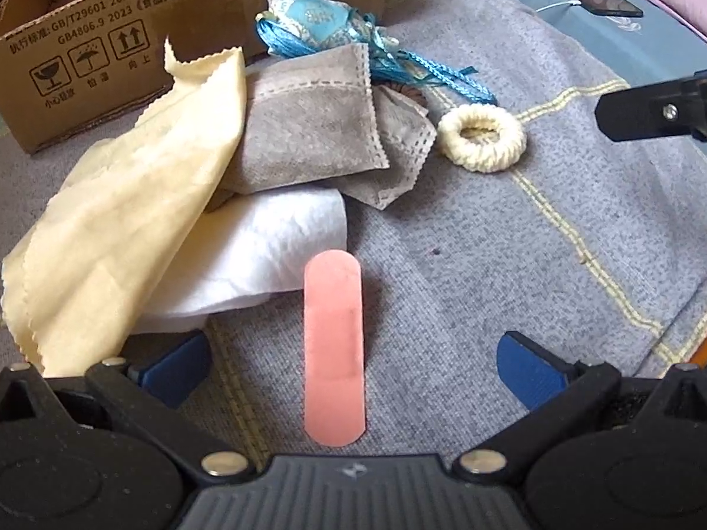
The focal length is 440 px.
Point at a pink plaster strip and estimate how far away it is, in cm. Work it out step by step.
Location: (334, 348)
Endpoints: (304, 348), (363, 348)
Span in pixels = 363 - 304 = 59 px
True span ~ 2.0 cm
Depth = focal length * true span / span in pixels = 440 * 2.0 / 59 = 14.9 cm
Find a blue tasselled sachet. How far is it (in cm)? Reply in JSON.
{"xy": [318, 24], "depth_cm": 20.8}
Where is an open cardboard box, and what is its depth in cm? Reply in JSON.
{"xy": [194, 12], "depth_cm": 20.4}
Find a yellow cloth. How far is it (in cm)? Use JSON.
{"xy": [124, 212], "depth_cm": 13.5}
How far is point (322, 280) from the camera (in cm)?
15.1
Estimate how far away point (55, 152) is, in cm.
20.9
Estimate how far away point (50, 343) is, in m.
0.104
